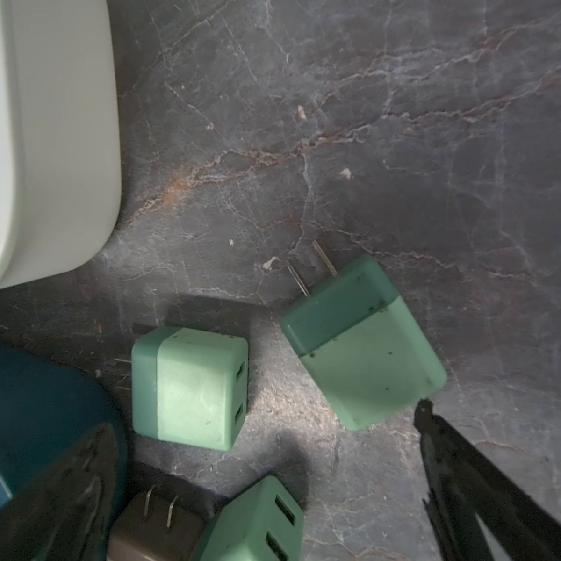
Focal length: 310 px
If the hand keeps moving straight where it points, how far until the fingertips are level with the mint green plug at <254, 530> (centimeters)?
0.5 centimeters.
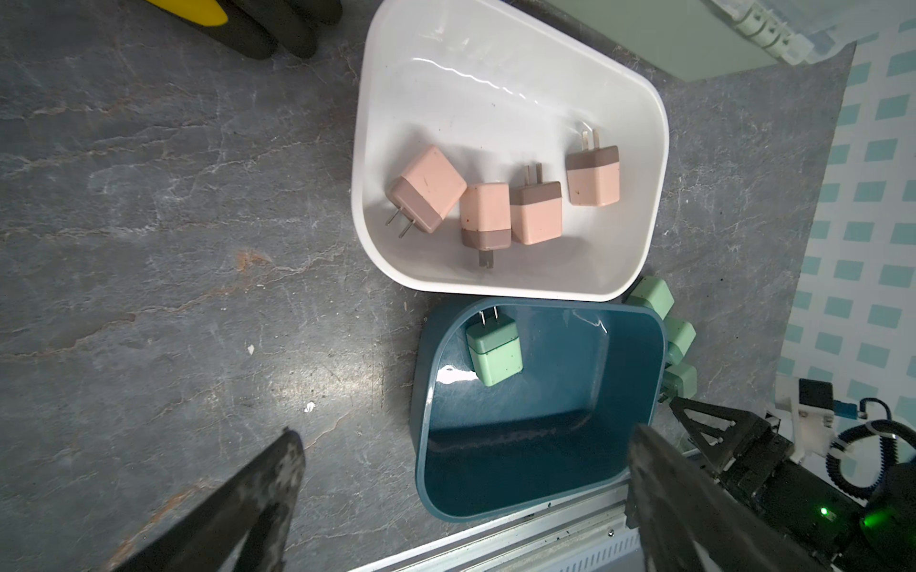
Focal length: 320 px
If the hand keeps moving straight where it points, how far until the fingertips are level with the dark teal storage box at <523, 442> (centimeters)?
15.7 centimeters.
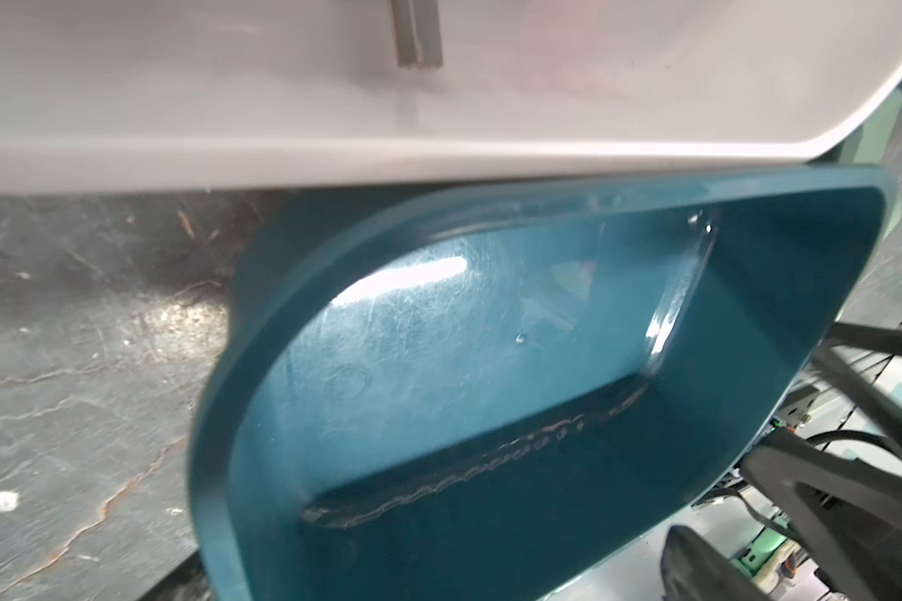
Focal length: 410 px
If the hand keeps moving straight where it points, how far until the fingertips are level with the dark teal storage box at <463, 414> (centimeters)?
9.8 centimeters.
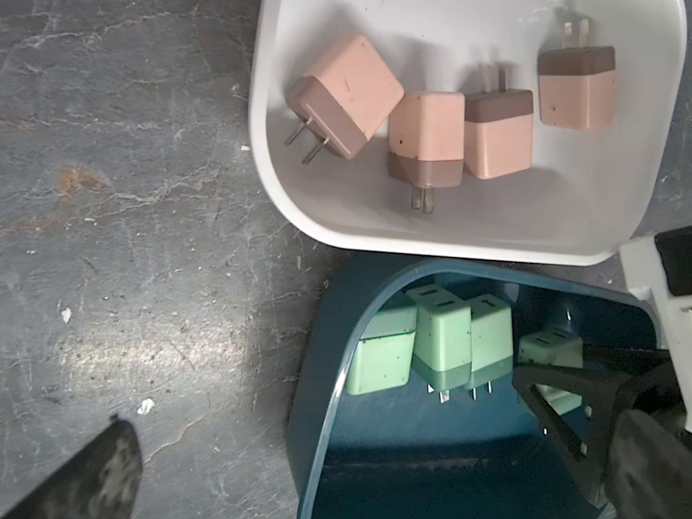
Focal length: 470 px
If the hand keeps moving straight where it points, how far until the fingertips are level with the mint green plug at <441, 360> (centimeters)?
14.0 centimeters.
